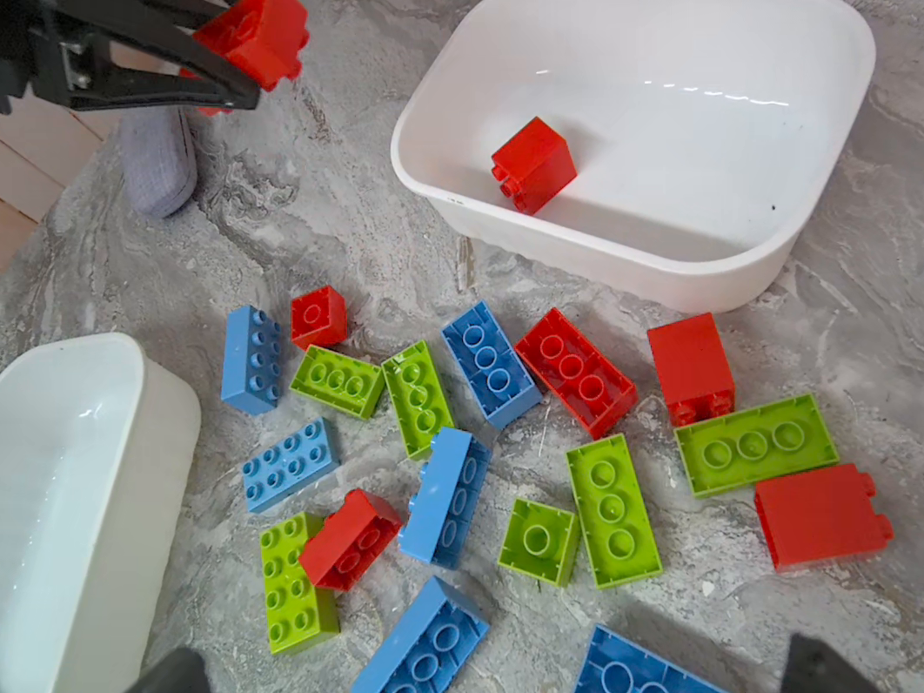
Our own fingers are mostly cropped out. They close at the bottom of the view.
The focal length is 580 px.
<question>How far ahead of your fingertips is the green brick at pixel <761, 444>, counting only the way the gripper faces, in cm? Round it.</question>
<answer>16 cm along the approach axis.</answer>
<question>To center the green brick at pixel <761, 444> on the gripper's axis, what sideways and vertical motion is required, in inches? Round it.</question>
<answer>Aligning the claw with the green brick at pixel <761, 444> in the gripper frame takes 5 in to the right and 3 in down.</answer>
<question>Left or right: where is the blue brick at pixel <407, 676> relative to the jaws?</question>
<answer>Left, I think.</answer>
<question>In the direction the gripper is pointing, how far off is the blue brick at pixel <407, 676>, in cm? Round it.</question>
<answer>Estimated 12 cm.</answer>
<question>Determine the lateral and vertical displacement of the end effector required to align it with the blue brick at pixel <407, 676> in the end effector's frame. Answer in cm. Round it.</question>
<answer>The in-plane displacement from the gripper axis to the blue brick at pixel <407, 676> amounts to 4 cm to the left and 17 cm down.</answer>
